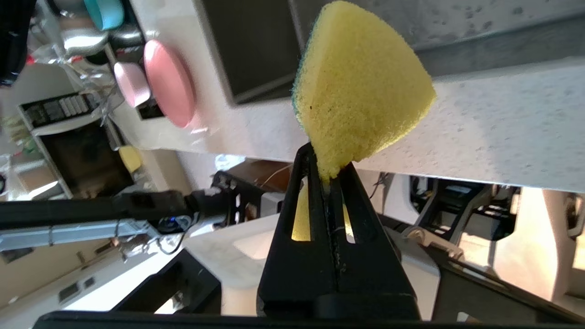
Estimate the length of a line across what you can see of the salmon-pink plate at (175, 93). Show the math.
Physical span ≈ 20.1 cm
Endpoints: (149, 41), (190, 124)
Span in the image = √((190 - 149)² + (124 - 41)²) = 93 px
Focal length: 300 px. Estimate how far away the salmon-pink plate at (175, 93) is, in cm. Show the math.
Depth = focal length · physical span / span in the image = 300 · 20.1 / 93 = 64.8 cm
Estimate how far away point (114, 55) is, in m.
0.991
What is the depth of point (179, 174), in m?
3.730
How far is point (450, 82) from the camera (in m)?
0.264
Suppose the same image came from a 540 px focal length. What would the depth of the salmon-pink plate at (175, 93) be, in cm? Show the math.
Depth = focal length · physical span / span in the image = 540 · 20.1 / 93 = 116.7 cm
